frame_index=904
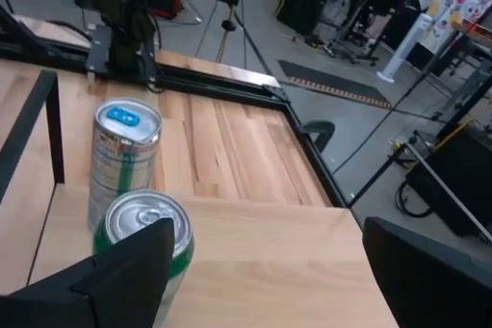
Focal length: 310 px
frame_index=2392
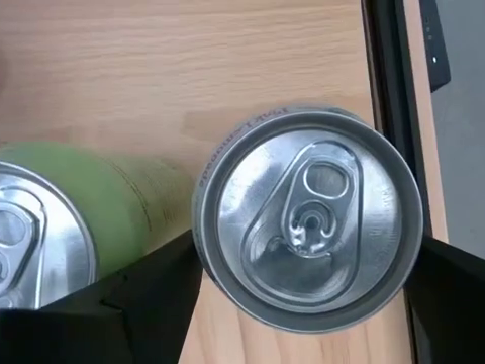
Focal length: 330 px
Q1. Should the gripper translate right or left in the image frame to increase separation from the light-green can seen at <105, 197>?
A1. right

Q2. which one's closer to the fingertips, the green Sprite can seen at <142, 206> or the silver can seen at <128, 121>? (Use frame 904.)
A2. green Sprite can

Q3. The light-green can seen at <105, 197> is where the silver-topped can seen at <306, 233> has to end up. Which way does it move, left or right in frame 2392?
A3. left

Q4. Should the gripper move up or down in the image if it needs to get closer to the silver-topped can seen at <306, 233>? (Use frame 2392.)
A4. up

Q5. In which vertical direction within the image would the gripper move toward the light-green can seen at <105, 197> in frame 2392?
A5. up

